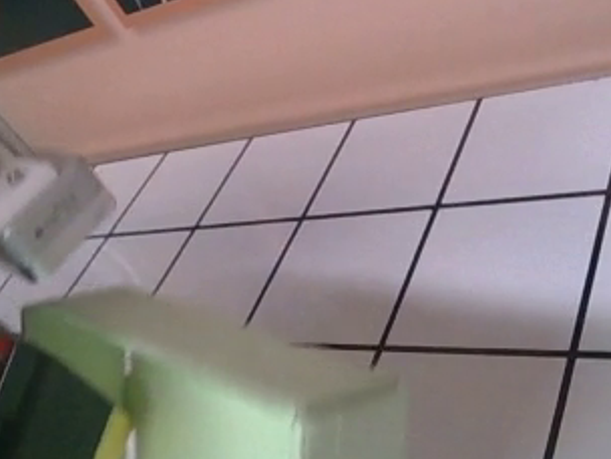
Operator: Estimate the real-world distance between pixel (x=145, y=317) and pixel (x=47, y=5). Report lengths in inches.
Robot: 19.1 inches.
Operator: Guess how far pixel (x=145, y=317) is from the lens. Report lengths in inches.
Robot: 11.1 inches.
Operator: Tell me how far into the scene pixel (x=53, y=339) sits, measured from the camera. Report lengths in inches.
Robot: 11.6 inches.
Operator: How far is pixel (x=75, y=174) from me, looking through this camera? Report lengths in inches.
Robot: 10.9 inches.
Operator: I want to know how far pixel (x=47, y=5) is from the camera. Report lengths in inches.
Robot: 26.8 inches.
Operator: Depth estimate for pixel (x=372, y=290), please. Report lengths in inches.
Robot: 17.2 inches.
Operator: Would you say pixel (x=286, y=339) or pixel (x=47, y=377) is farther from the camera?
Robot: Pixel (x=286, y=339).
